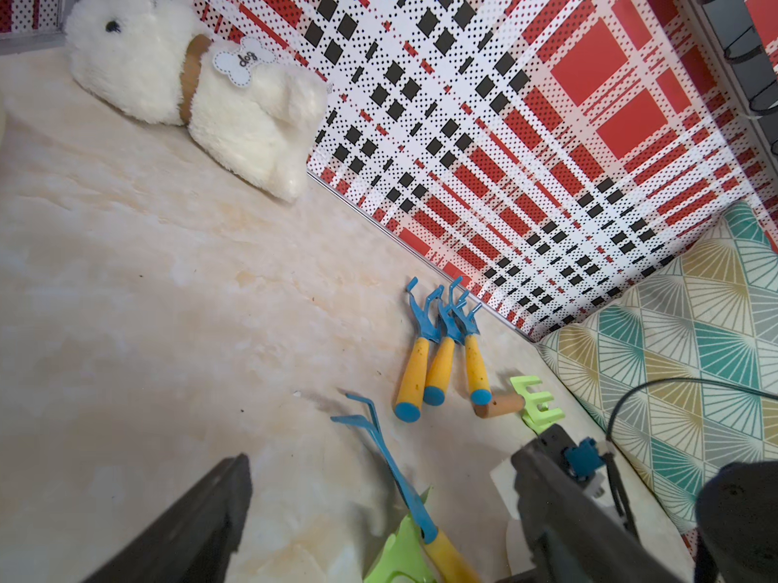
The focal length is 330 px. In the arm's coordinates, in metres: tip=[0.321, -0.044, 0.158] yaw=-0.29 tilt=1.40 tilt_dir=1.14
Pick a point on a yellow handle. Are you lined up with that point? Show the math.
Yellow handle: at (410, 395)
Going straight down, the gripper lands at: (202, 580)
Error right in the picture ~ 0.134 m
Error up in the picture ~ 0.142 m
Picture right, in the arm's axes = (cos(yaw), sin(yaw)) = (cos(-0.29), sin(-0.29)) = (0.958, -0.286)
Picture up, in the arm's axes = (-sin(yaw), cos(yaw)) = (0.286, 0.958)
Move = error right * picture right + error up * picture up = 0.134 * (0.958, -0.286) + 0.142 * (0.286, 0.958) = (0.169, 0.098) m
New position = tip + move = (0.321, -0.044) + (0.169, 0.098) = (0.490, 0.054) m
Length of the move = sqrt(0.169**2 + 0.098**2) = 0.195 m
Lined up (within 0.02 m)? 0.195 >= 0.02, so no
